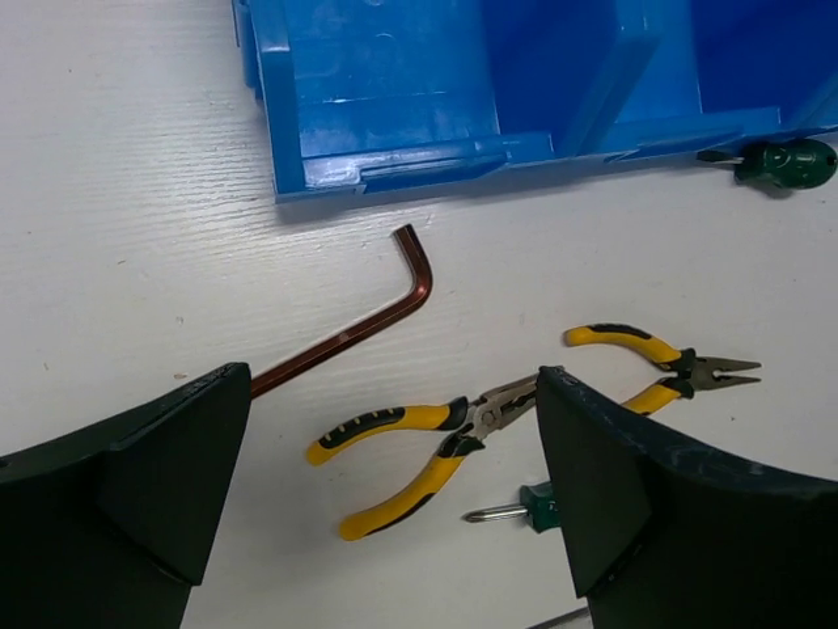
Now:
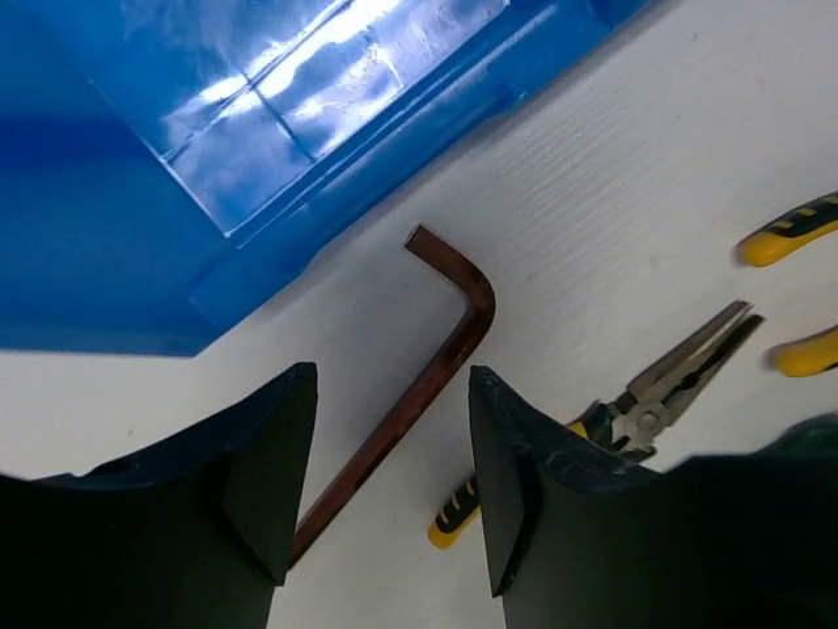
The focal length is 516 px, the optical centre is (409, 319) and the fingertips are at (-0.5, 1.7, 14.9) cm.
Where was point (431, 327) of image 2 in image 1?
[382, 292]
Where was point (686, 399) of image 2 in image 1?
[514, 414]
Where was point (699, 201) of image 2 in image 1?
[553, 295]
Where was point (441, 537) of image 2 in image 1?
[320, 452]
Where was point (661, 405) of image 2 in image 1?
[499, 410]
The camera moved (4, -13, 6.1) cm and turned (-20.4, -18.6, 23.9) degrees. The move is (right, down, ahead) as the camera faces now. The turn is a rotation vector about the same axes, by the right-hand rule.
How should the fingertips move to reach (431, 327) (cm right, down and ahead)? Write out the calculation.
In image 1: (382, 292)
Lens distortion: small
Corrected for the turn = (382, 292) rotated by (20.4, 18.6, -23.9) degrees = (503, 73)
Shift in y = 73 − 327 = -254 px
Pixels from centre = 73 − 319 = -246 px
Depth = (focal length × move down − pixels from centre × move ahead) ÷ shift = (516 × (-13) − (-246) × 6.1) ÷ (-254) = (-6708 − (-1500.6)) ÷ (-254) = -5207.4 ÷ (-254) = 20.5 cm
Right of the camera = (x − centre x) × depth ÷ focal length = (431 − 409) × 20.5 ÷ 516 = 0.9 cm
Down from the camera = (y − centre y) × depth ÷ focal length = (327 − 319) × 20.5 ÷ 516 = 0.3 cm
From the fingertips = (right, down, depth) − fingertips = (0.9, 0.3, 20.5) − (-0.5, 1.7, 14.9) = (1.4, -1.4, 5.6) cm
Would the fingertips close on that exact spot? no
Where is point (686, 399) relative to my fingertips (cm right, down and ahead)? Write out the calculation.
In image 1: (514, 414)
Lens distortion: small
Corrected for the turn = (514, 414) rotated by (20.4, 18.6, -23.9) degrees = (702, 134)
Shift in y = 134 − 399 = -265 px
Pixels from centre = 134 − 319 = -185 px
Depth = (focal length × move down − pixels from centre × move ahead) ÷ shift = (516 × (-13) − (-185) × 6.1) ÷ (-265) = (-6708 − (-1128.5)) ÷ (-265) = -5579.5 ÷ (-265) = 21.1 cm
Right of the camera ≈ 11.5 cm
Down from the camera ≈ 3.3 cm
From the fingertips = (right, down, depth) − fingertips = (11.5, 3.3, 21.1) − (-0.5, 1.7, 14.9) = (12.0, 1.6, 6.2) cm
Would the fingertips close on that exact spot? no
